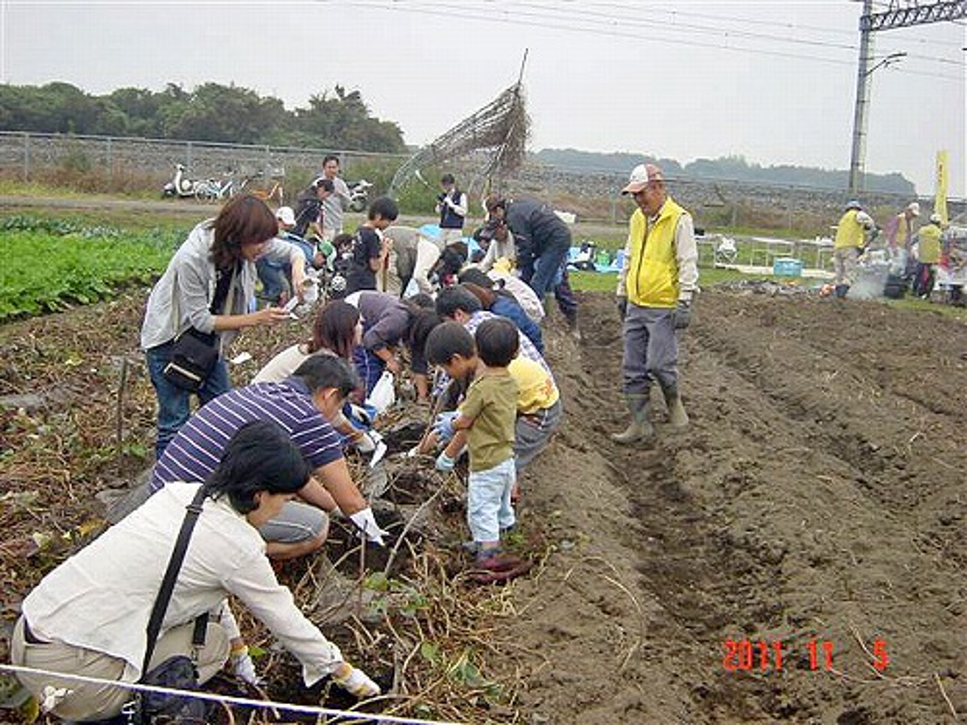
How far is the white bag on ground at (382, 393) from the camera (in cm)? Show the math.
Endpoints: (392, 374), (372, 408)
Real span ≈ 25.0 cm
Apparent span = √((392 − 372)² + (408 − 374)²) = 39 px
Focal length ≈ 1070 px
Depth = focal length × real span ÷ apparent span = 1070 × 25.0 ÷ 39 = 685.9 cm
